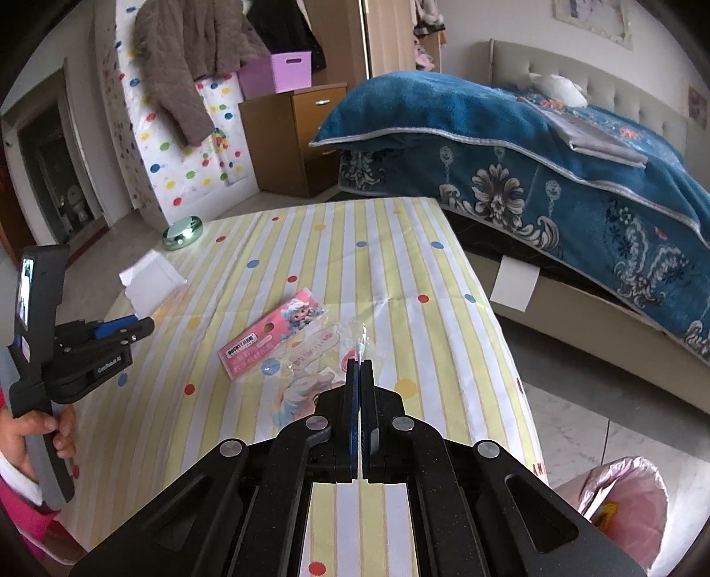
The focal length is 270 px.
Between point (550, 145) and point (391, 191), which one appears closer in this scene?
point (550, 145)

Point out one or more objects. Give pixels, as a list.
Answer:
- clear cartoon-printed wrapper [306,355]

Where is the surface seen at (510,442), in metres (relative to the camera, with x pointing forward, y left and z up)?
(0.136, -0.095, -0.088)

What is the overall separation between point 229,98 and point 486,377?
5.365ft

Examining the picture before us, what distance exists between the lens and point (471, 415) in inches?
5.90

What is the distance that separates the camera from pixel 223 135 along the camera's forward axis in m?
1.13

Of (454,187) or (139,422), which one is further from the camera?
(454,187)

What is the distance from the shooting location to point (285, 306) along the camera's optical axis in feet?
0.72

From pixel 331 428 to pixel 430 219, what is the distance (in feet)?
0.98

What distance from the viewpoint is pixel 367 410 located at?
0.09 m

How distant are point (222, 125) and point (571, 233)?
1.55 metres

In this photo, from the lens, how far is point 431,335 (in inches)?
7.72

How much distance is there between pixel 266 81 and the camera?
0.94m

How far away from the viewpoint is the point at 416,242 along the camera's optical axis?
281mm

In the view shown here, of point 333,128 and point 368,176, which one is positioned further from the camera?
point 368,176

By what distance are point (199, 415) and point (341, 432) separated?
139 millimetres

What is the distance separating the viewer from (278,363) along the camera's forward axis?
188mm

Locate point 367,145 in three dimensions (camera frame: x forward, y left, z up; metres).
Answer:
(0.401, -0.014, 0.259)
